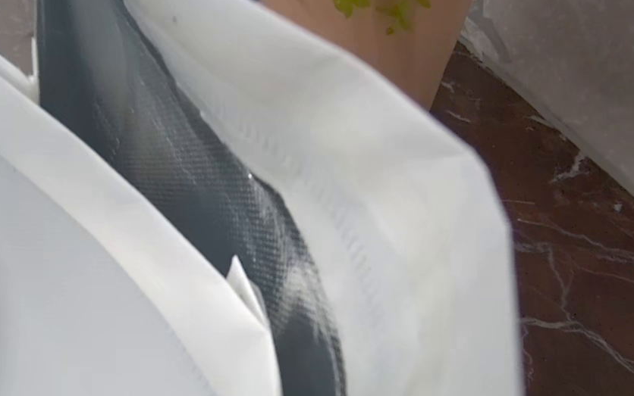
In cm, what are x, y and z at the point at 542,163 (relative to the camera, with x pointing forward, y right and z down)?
(54.9, 21.4, -2.4)

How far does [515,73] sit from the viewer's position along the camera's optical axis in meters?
0.698

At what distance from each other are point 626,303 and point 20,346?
0.432 m

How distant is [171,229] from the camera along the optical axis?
10.2 cm

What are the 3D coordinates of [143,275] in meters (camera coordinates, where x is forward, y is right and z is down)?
(0.103, -0.037, 0.015)

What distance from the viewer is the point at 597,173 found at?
54.1 cm

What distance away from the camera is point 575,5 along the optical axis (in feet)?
2.011

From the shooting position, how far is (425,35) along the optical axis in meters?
0.410

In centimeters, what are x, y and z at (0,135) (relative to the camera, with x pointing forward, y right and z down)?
(11.8, -7.6, -1.4)

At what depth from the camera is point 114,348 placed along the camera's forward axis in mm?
117

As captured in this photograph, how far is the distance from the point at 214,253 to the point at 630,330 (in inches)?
15.66

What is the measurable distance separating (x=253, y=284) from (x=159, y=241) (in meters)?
0.021

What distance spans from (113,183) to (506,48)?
678 millimetres

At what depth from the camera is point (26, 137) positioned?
114 mm

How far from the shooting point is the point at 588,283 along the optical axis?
17.19 inches

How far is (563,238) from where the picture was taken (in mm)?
473

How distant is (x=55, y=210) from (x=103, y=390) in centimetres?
4.5
